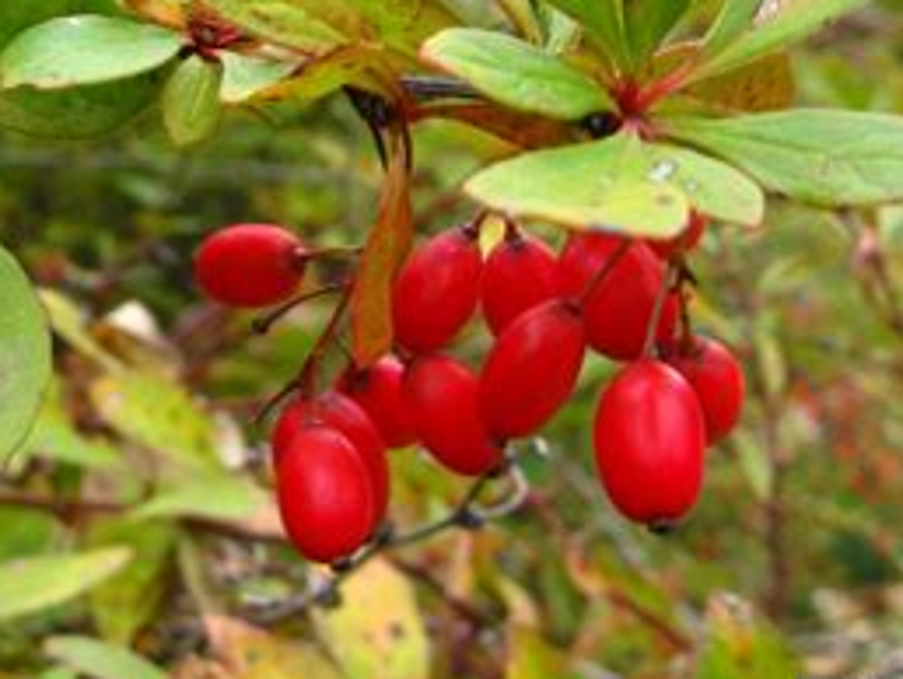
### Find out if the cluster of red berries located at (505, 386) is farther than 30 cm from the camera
No

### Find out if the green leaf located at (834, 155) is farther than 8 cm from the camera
Yes

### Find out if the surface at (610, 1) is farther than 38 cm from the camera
No

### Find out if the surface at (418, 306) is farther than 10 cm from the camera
Yes

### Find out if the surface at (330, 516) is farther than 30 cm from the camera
No

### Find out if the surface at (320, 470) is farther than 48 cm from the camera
No

